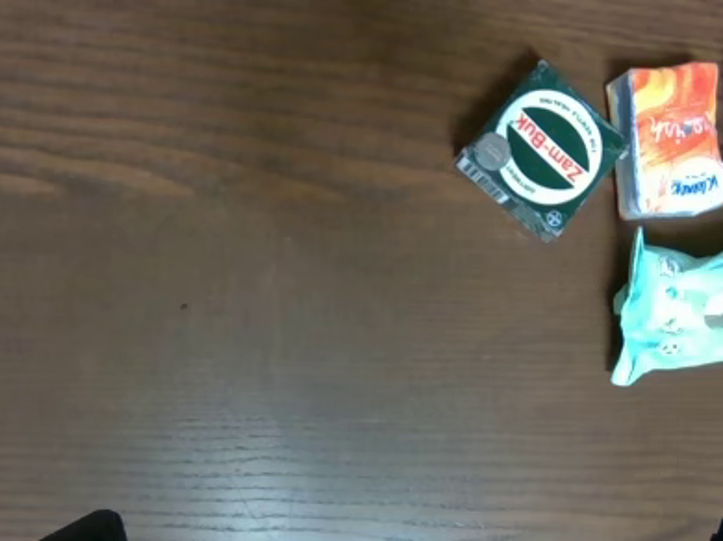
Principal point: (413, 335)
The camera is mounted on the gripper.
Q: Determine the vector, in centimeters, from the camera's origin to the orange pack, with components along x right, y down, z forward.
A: [12.3, -11.6, 29.7]
